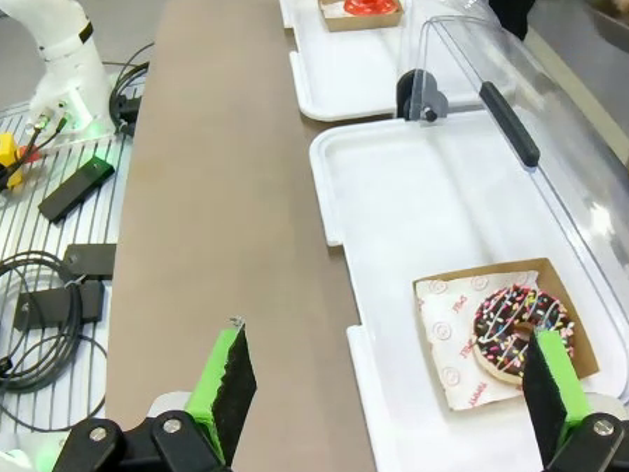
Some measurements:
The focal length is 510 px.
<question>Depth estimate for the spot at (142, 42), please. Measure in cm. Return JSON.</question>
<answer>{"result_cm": 265.9}</answer>
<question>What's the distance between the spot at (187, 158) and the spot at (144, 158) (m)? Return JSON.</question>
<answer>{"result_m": 0.064}</answer>
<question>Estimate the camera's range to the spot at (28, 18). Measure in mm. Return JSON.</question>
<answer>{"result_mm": 727}</answer>
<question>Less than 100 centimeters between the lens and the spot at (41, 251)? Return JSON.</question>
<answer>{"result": true}</answer>
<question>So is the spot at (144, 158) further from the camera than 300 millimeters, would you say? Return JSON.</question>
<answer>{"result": true}</answer>
